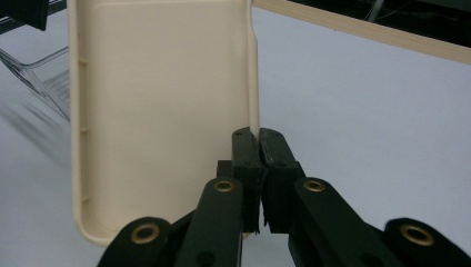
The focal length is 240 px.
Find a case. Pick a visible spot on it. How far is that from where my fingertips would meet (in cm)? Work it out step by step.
Where the fingertips would meet: at (254, 147), depth ≈ 11.2 cm
Case: at (163, 91), depth ≈ 9.6 cm
Forward = object depth − fingertip depth = 9.6 − 11.2 = -1.6 cm
Right of the fingertips ≈ -3.7 cm
Down from the fingertips ≈ -2.3 cm
Distance = √(forward² + right² + down²) = √((-1.6)² + (-3.7)² + (-2.3)²) = 4.6 cm
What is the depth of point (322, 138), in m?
0.228
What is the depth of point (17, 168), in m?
0.213
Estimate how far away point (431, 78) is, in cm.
27.9
